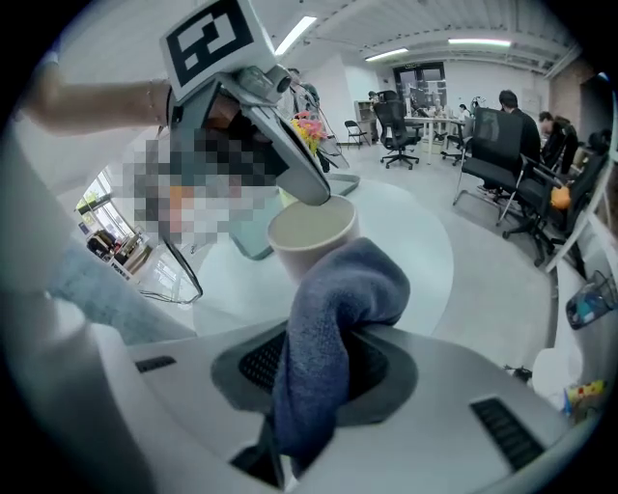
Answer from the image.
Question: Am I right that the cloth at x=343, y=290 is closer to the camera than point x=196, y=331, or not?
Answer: yep

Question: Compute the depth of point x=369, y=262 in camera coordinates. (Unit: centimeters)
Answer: roughly 9.7 centimeters

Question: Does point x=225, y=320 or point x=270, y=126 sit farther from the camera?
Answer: point x=225, y=320

